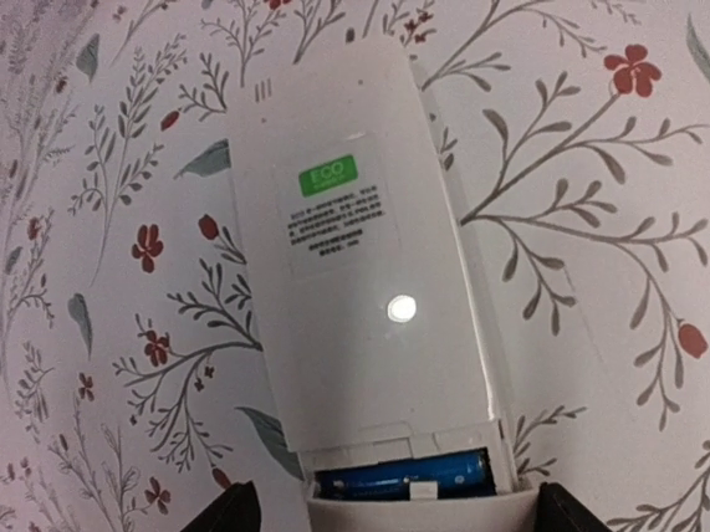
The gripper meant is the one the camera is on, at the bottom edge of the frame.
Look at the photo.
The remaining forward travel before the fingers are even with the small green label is 4.0 centimetres.
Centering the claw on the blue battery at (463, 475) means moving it 1.6 centimetres to the right and 0.9 centimetres up.
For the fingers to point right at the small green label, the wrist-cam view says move up.
